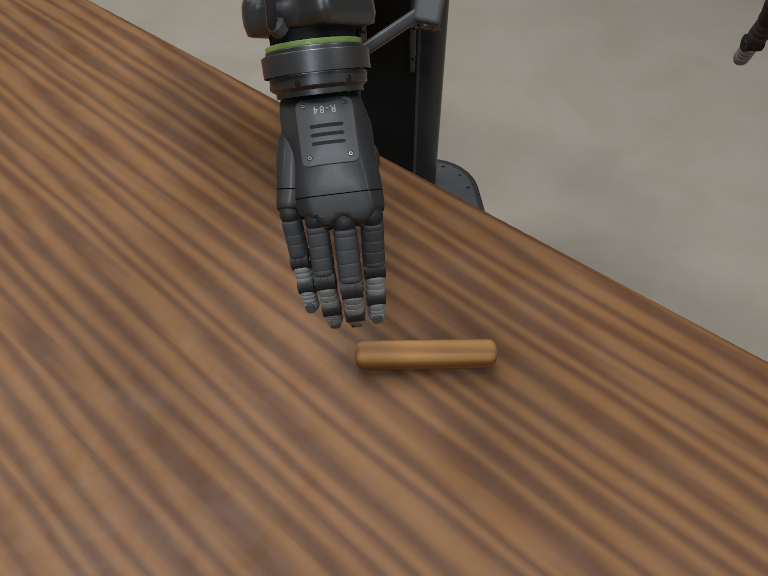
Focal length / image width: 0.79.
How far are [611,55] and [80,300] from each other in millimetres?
2171

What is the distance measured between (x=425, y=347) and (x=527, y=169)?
1448 mm

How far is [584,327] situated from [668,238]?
1.271 m

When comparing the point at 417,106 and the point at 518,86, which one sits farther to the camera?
the point at 518,86

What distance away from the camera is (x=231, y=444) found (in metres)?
0.527

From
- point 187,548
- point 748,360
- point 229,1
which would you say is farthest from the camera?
point 229,1

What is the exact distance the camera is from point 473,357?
1.813 ft

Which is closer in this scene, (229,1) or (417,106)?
(417,106)

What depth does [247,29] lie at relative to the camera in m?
0.365

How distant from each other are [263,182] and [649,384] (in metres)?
0.470

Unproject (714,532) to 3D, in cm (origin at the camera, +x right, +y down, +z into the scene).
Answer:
(25.8, 19.1, 47.9)

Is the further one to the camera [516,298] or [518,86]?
[518,86]

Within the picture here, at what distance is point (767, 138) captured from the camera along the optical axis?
1959 mm

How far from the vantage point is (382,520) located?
1.598 feet

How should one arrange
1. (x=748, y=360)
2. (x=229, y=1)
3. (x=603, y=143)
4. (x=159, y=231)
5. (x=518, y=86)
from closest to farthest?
(x=748, y=360) → (x=159, y=231) → (x=603, y=143) → (x=518, y=86) → (x=229, y=1)

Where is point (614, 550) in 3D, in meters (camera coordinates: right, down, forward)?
(0.177, 0.202, 0.471)

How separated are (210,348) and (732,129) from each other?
1992 mm

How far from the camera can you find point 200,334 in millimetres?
596

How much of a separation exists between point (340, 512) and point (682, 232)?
1.541 m

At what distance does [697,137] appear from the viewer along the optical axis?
1966 mm

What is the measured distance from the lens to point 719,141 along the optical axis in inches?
76.89

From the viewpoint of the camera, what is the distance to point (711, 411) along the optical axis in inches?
21.30

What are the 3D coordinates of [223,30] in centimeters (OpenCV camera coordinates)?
(-62.4, -100.1, 238.7)
